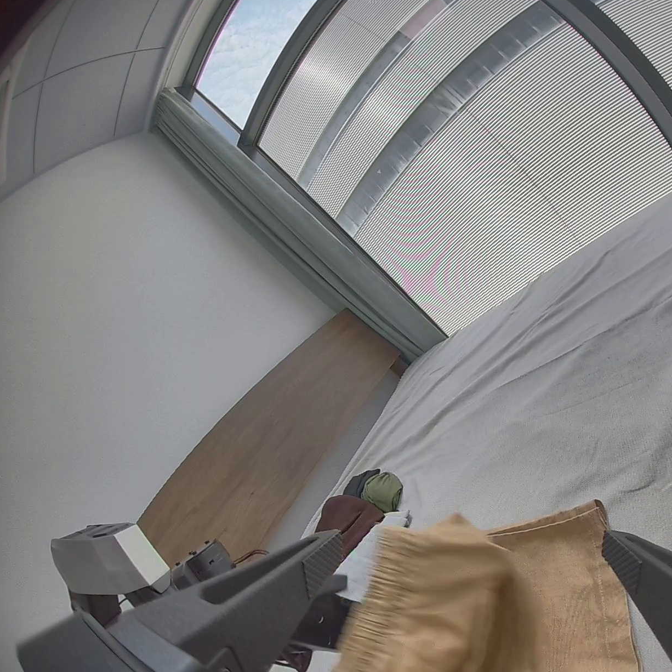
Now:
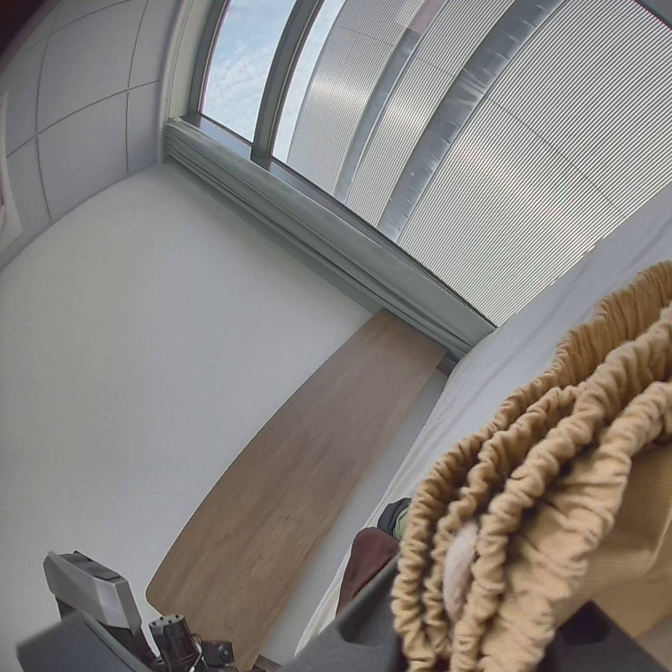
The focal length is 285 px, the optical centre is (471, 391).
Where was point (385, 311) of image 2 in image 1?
[347, 310]
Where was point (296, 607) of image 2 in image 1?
hidden
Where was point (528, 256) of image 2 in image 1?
[479, 275]
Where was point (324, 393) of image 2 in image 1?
[288, 381]
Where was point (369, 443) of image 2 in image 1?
[327, 429]
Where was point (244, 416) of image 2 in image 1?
[211, 397]
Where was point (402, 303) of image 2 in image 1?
[363, 304]
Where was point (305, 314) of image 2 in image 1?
[270, 305]
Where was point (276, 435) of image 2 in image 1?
[243, 417]
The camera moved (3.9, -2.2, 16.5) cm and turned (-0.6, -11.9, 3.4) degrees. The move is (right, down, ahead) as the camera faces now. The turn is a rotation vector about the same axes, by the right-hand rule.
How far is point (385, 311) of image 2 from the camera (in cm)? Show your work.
In image 1: (347, 310)
Lens distortion: too large to triangulate
Depth by eye ≈ 133.7 cm
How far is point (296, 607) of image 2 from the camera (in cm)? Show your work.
In image 1: hidden, so can't triangulate
Depth by eye ≈ 64.9 cm
